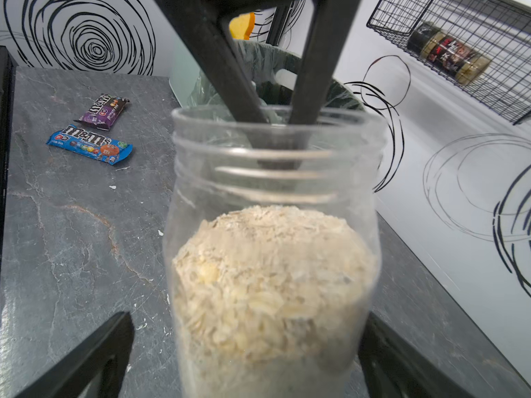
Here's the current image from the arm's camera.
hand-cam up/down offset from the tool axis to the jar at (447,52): 0.11 meters up
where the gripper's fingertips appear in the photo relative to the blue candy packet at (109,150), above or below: below
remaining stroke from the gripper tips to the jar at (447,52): 0.32 meters
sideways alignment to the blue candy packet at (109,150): 0.25 meters to the left
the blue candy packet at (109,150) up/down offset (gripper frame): 0.04 meters down
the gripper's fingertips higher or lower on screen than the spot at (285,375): higher
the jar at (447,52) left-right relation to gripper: right
